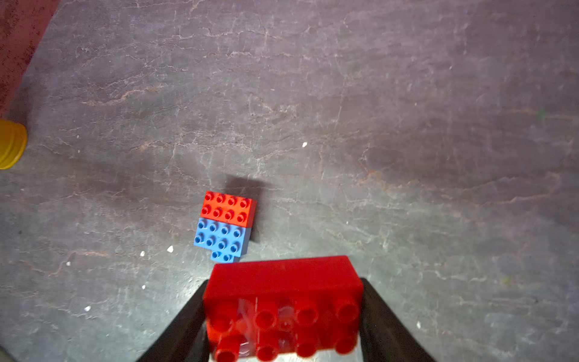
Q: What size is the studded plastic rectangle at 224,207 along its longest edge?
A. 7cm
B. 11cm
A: A
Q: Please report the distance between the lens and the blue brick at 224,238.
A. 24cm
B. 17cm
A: A
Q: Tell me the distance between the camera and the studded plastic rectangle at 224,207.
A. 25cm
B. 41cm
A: A
